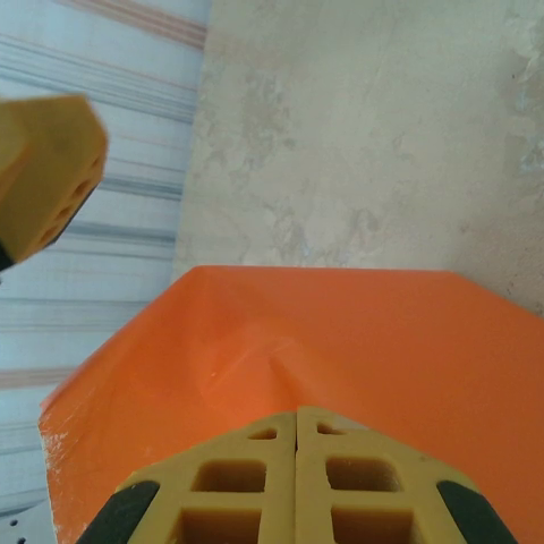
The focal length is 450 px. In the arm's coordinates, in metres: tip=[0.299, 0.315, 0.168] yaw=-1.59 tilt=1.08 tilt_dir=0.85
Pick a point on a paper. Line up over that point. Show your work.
Paper: pixel (414, 353)
Spot straight below the gripper: (408, 413)
Gap right in the picture ≈ -0.016 m
Gap up in the picture ≈ 0.014 m
Picture right, in the arm's axes = (cos(yaw), sin(yaw)) = (cos(-1.59), sin(-1.59)) = (-0.019, -1.000)
Picture up, in the arm's axes = (-sin(yaw), cos(yaw)) = (1.000, -0.019)
Move = gap right × picture right + gap up × picture up = -0.016 × (-0.019, -1.000) + 0.014 × (1.000, -0.019) = (0.014, 0.016) m
Target = tip + move = (0.299, 0.315) + (0.014, 0.016) = (0.313, 0.331) m
Distance to move = √(0.014² + 0.016²) = 0.021 m
Lined up already (within 0.02 m)? 0.021 ≥ 0.02, so no
